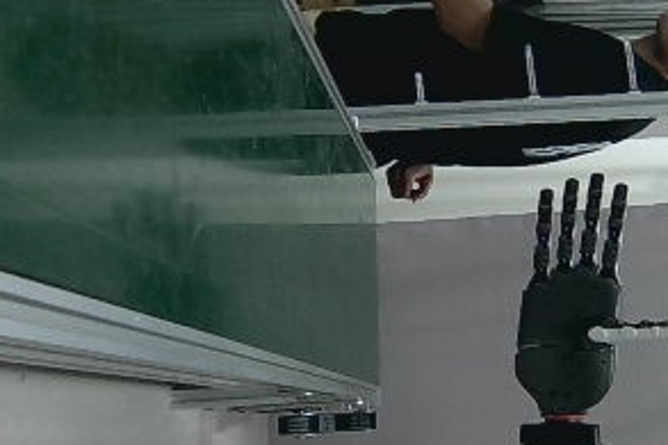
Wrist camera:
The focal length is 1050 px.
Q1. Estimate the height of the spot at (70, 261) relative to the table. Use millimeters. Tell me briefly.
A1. Its height is 0 mm.

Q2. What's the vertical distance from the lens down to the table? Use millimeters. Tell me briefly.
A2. The camera is at 142 mm.

